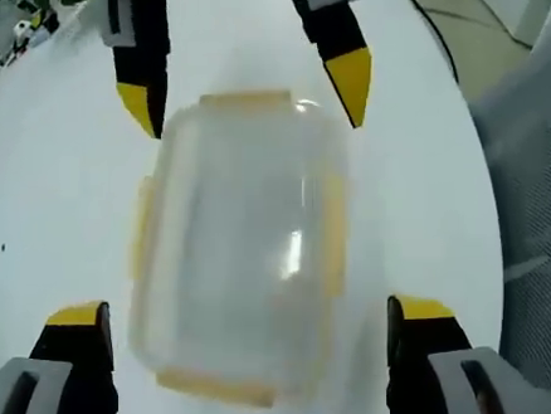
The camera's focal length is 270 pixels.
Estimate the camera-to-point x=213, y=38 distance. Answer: Approximately 29.0cm.
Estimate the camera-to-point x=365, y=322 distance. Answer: Approximately 17.9cm.
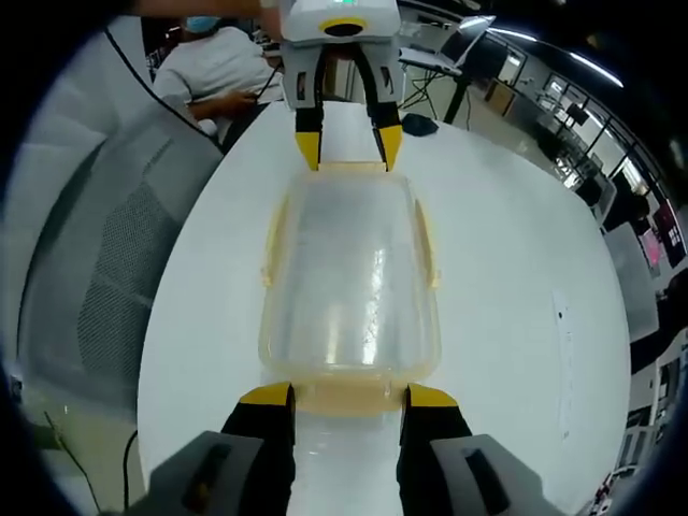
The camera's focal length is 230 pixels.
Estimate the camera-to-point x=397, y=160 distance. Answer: Approximately 34.0cm.
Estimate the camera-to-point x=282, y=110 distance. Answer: Approximately 40.6cm.
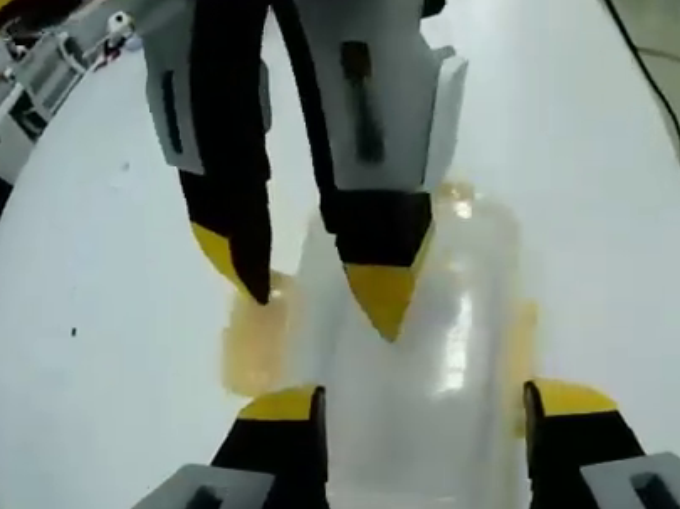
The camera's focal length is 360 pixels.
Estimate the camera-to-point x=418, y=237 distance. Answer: Approximately 9.2cm.
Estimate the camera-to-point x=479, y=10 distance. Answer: Approximately 35.3cm.
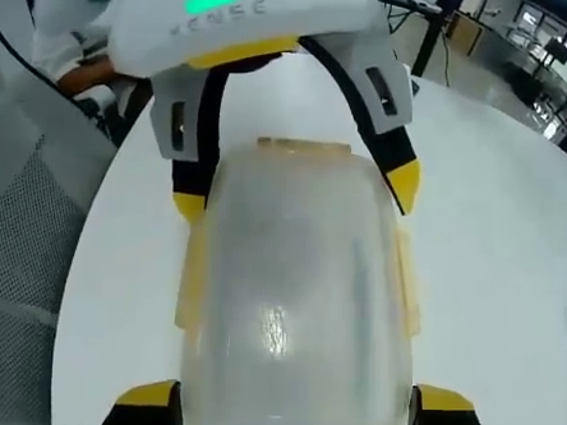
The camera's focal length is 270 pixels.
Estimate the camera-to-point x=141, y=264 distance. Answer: Approximately 19.8cm.
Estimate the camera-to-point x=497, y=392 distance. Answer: Approximately 14.4cm.
